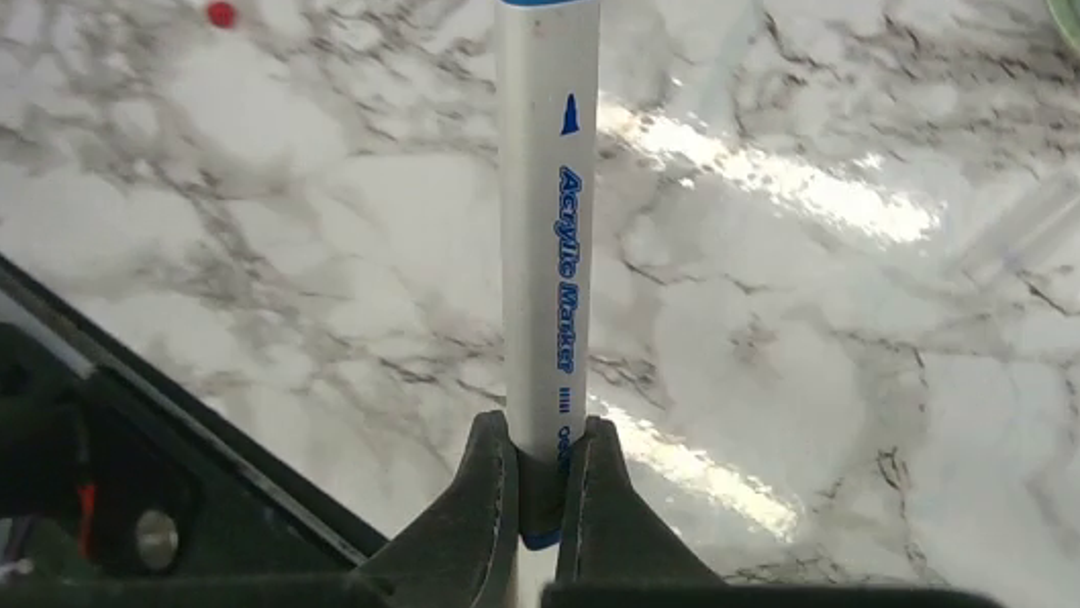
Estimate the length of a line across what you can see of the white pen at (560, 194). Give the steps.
Actual span ≈ 1.2 cm
Opposite edges: (501, 194), (593, 194)
Span in the image = 593 - 501 = 92 px
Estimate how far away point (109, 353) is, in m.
0.427
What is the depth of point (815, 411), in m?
0.263
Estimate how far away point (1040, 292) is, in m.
0.236
